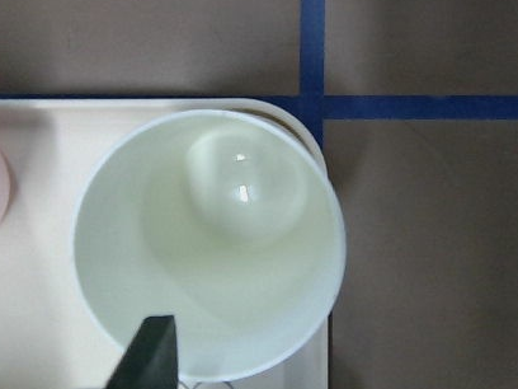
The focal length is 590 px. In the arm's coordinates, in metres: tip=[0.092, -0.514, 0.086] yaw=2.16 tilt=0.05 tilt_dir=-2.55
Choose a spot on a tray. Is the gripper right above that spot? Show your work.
Tray: pixel (4, 338)
Going straight down, the gripper lands at: (348, 239)
Error right in the picture: about -0.147 m
Error up in the picture: about -0.040 m
Picture right, in the arm's axes = (cos(yaw), sin(yaw)) = (cos(2.16), sin(2.16)) = (-0.556, 0.831)
Picture up, in the arm's axes = (-sin(yaw), cos(yaw)) = (-0.831, -0.556)
Move = error right * picture right + error up * picture up = -0.147 * (-0.556, 0.831) + (-0.040) * (-0.831, -0.556) = (0.115, -0.100) m
New position = tip + move = (0.092, -0.514) + (0.115, -0.100) = (0.207, -0.614) m
Distance to move = sqrt(0.115^2 + (-0.100)^2) = 0.152 m
Lined up (within 0.02 m)? 0.152 >= 0.02, so no
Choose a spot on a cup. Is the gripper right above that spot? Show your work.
Cup: pixel (207, 221)
Going straight down, the gripper lands at: (348, 239)
Error right in the picture: about -0.058 m
Error up in the picture: about 0.009 m
Picture right, in the arm's axes = (cos(yaw), sin(yaw)) = (cos(2.16), sin(2.16)) = (-0.556, 0.831)
Picture up, in the arm's axes = (-sin(yaw), cos(yaw)) = (-0.831, -0.556)
Move = error right * picture right + error up * picture up = -0.058 * (-0.556, 0.831) + 0.009 * (-0.831, -0.556) = (0.025, -0.053) m
New position = tip + move = (0.092, -0.514) + (0.025, -0.053) = (0.117, -0.567) m
Distance to move = sqrt(0.025^2 + (-0.053)^2) = 0.059 m
Lined up (within 0.02 m)? 0.059 >= 0.02, so no
